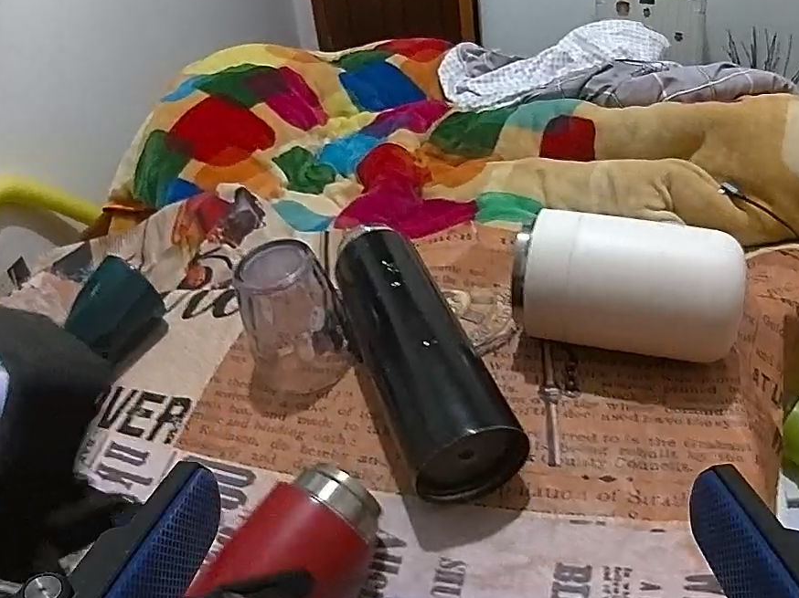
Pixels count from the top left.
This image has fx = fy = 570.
Operator: If the photo were rotated 180 degrees, would the white flask at x=625, y=284 be to the left or right of the dark green cup at x=111, y=293?
Options: left | right
Robot: left
Operator: Would cropping away the left half of this picture keep the white flask at x=625, y=284 in view?
Options: no | yes
Robot: yes
Operator: Which way in the image would the black flask at x=431, y=361 need to slide to cover the red cup at x=292, y=555, right or left?
Options: right | left
Robot: left
Operator: Would the red cup at x=292, y=555 need a longer hook than the dark green cup at x=111, y=293 to pull it in to the camera?
Options: yes | no
Robot: no
